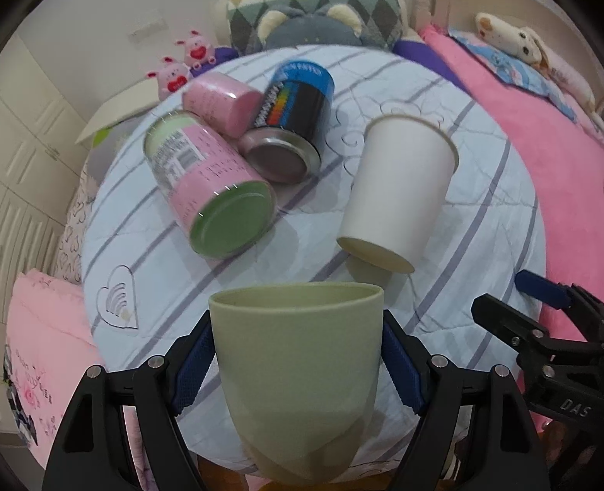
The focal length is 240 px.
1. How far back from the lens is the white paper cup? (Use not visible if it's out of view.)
about 12.0 centimetres
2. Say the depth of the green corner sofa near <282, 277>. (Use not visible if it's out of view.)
not visible
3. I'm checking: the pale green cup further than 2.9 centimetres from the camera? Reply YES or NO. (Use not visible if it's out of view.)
YES
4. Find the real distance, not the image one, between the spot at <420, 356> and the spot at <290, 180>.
about 15.6 centimetres
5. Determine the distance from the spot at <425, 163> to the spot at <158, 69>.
about 68.7 centimetres
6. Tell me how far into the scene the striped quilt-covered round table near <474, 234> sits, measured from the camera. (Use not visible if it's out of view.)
about 15.5 centimetres
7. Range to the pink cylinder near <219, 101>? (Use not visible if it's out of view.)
about 18.2 centimetres
